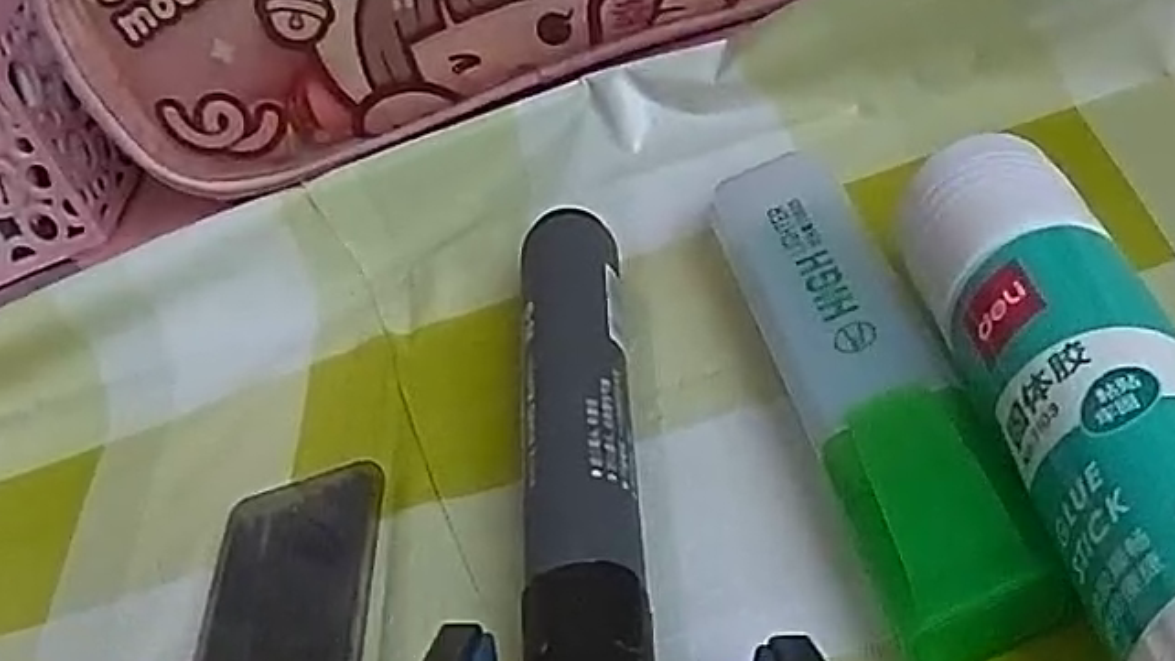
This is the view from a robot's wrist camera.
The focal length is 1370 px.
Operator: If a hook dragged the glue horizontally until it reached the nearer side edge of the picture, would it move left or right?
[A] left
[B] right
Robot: B
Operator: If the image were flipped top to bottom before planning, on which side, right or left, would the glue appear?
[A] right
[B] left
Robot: A
